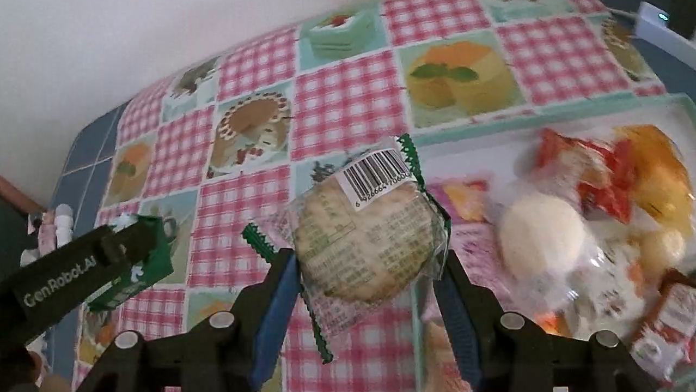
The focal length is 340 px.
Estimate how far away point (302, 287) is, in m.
0.11
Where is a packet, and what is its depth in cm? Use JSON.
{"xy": [367, 230], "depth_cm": 10.9}
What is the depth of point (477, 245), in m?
0.20
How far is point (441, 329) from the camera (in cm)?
18.8
